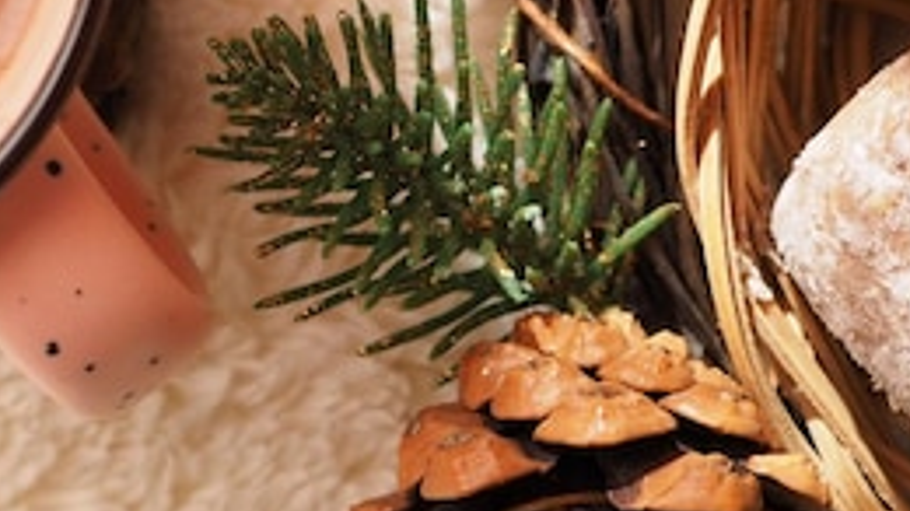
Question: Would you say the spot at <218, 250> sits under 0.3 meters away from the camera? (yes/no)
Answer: no

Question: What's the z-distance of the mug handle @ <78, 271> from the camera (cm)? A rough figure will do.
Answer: 39 centimeters

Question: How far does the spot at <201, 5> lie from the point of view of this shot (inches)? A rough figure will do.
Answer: 17 inches

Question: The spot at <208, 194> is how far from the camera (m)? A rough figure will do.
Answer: 0.43 meters

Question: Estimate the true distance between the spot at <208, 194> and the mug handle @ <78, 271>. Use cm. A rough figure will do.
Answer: 4 centimeters

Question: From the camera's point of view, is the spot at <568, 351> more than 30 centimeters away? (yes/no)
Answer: yes

